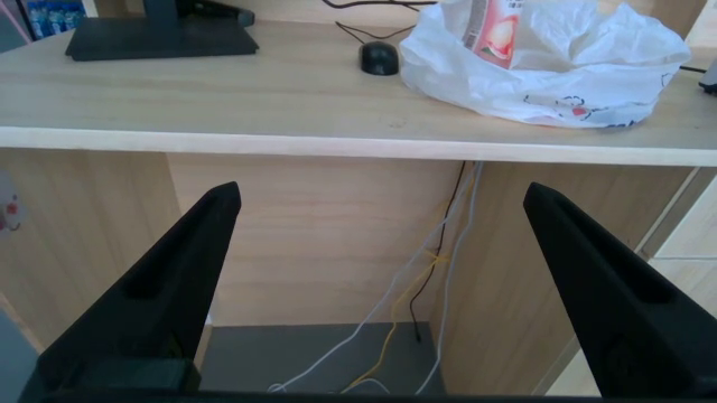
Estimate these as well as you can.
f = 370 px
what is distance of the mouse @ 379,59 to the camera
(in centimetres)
approximately 48.7 cm

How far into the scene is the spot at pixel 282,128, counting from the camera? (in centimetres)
approximately 34.1 cm

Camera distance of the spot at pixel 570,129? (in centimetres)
approximately 38.6 cm

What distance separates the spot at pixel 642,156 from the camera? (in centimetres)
approximately 37.2 cm

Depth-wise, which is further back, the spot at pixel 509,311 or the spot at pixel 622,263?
the spot at pixel 509,311

